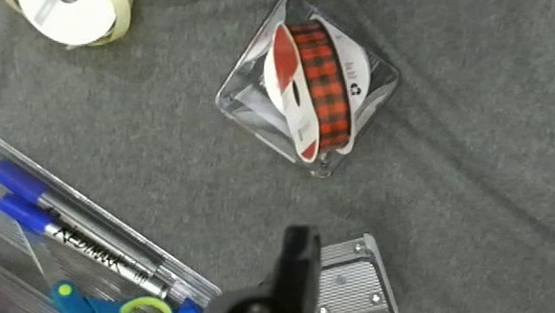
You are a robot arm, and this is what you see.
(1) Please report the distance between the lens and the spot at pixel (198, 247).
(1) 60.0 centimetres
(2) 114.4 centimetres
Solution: 1
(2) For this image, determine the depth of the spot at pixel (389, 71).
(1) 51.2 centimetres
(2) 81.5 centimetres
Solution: 1
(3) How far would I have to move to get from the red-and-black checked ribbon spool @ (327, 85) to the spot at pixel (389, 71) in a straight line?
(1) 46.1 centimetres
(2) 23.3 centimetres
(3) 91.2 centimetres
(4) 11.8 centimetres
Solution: 4
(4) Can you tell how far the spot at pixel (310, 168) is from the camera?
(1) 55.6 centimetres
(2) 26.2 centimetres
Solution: 1
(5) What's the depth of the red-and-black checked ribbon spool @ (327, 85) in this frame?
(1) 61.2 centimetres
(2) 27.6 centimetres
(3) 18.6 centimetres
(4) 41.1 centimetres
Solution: 4
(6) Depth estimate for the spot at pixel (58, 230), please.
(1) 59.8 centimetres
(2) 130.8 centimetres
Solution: 1
